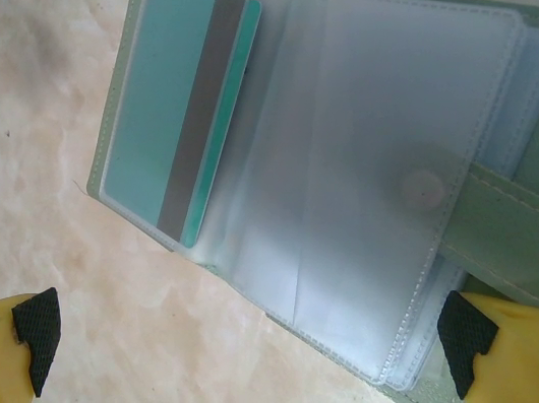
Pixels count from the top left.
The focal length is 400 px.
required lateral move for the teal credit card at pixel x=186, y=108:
Left
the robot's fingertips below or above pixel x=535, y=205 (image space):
Below
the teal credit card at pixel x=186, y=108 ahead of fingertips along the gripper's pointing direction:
6.4 cm
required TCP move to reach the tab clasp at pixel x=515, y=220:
Right by 5.8 cm; up by 2.4 cm; forward by 0.3 cm
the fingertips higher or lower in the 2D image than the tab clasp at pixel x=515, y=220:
Lower
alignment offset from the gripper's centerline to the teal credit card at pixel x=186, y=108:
Left by 2.1 cm; up by 3.0 cm
